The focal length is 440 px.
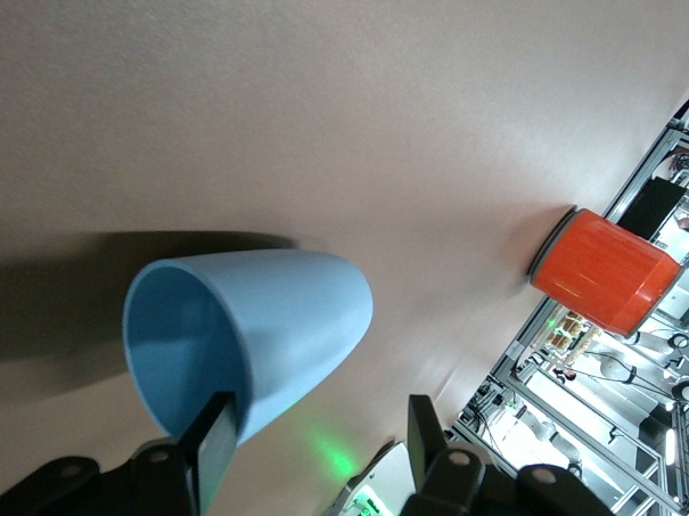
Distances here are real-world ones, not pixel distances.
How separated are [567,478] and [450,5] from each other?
0.227 metres

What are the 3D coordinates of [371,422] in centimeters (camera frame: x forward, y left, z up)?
(61.9, -3.9, -23.2)

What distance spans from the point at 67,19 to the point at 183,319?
0.385ft

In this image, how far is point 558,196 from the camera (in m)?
0.699

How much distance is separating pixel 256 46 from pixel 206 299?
107 mm

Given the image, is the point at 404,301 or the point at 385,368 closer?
the point at 404,301

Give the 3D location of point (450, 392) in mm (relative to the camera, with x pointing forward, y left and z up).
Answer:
(1027, -249, -316)

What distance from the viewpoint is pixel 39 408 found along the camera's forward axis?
0.183 metres

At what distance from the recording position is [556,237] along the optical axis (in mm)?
823

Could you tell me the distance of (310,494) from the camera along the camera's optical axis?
1.973 feet

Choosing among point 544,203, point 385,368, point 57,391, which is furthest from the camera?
point 544,203

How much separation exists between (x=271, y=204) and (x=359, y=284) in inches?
2.30

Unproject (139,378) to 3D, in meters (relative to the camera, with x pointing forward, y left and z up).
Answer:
(0.177, 0.083, -0.049)

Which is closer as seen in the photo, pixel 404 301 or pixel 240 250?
pixel 240 250

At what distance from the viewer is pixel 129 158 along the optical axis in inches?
5.99

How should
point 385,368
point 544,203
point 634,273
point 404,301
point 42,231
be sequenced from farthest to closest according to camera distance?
point 634,273
point 544,203
point 385,368
point 404,301
point 42,231

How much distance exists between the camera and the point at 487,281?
0.663 metres

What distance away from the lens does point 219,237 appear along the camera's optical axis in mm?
204

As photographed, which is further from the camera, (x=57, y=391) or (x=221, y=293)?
(x=57, y=391)

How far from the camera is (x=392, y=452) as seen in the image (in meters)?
0.823

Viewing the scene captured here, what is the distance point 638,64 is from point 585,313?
44.2 cm

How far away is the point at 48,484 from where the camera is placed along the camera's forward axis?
100 millimetres

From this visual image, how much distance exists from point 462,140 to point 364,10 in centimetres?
16.4
